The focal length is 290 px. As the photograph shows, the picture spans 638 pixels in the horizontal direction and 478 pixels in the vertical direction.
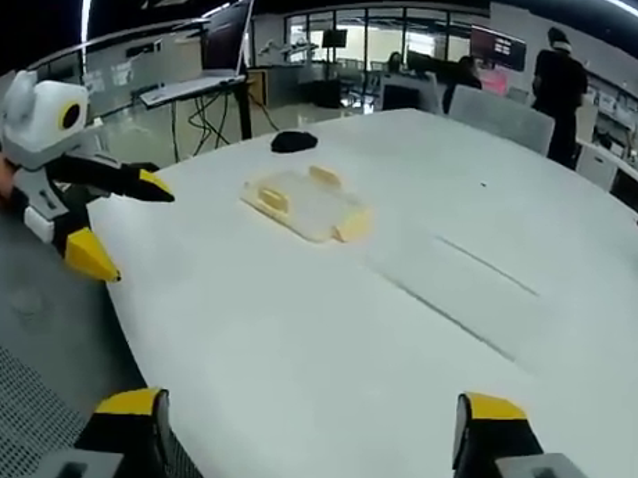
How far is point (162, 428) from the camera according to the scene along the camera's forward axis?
75mm

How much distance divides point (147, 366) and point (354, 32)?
535.6cm

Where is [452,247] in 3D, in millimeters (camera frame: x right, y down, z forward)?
(164, 9, 333)

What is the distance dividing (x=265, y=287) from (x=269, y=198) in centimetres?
13.6

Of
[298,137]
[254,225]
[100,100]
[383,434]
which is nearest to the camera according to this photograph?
[383,434]

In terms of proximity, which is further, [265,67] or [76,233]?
[265,67]

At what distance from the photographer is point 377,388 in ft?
0.637

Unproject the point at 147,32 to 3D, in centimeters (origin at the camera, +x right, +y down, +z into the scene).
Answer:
(-279.2, -352.8, 335.4)

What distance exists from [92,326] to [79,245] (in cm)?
12.4

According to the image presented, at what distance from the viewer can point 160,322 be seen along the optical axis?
237mm

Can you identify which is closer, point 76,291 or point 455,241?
point 76,291

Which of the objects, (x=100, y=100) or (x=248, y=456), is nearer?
(x=248, y=456)

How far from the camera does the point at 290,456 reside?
0.152 metres

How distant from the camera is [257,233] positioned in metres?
0.351

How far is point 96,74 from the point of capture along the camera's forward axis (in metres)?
3.197

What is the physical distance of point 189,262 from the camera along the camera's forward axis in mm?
306

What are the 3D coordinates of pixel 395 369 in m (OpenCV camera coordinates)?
(0.061, 0.101, 0.208)

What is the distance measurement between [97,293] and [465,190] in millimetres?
564

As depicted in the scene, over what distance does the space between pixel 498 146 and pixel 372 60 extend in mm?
4359

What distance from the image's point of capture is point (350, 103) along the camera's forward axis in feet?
14.145

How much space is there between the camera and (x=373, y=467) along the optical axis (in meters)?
0.145

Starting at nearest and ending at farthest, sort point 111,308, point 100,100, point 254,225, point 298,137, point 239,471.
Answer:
point 239,471
point 111,308
point 254,225
point 298,137
point 100,100

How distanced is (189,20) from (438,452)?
18.784 ft
